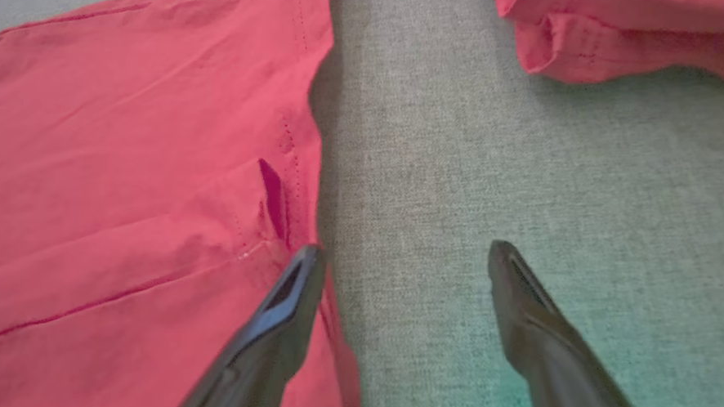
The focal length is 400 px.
**Question:** What's the depth to point [551, 353]? Answer in a sentence.
**Answer:** Judging by eye, point [551, 353] is 6.8 centimeters from the camera.

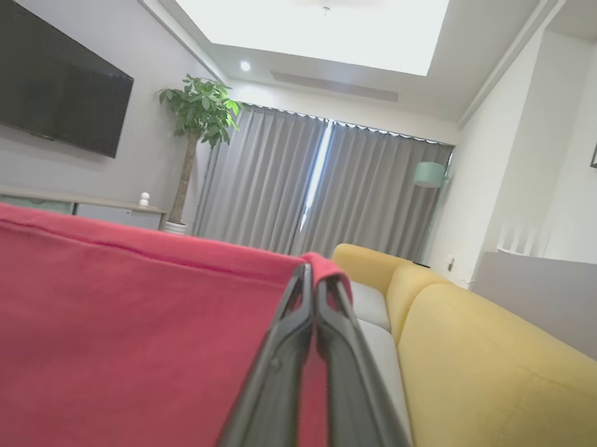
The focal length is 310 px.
**Question:** What's the depth to point [406, 156]? Answer in a sentence.
**Answer:** Judging by eye, point [406, 156] is 354.7 centimeters from the camera.

